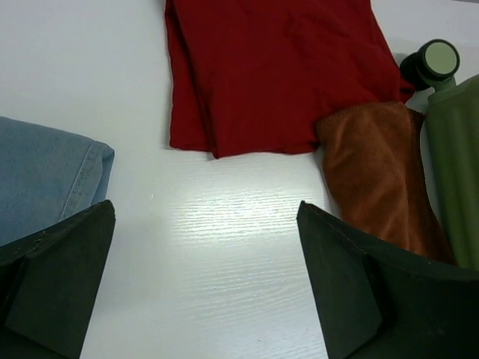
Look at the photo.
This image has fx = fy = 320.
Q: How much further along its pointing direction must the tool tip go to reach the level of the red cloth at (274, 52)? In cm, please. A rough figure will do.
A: 26 cm
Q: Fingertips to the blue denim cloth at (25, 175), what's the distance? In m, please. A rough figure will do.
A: 0.21 m
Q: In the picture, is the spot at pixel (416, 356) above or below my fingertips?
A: below
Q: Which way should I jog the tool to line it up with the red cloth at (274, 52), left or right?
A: right
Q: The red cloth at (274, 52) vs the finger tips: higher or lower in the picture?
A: higher
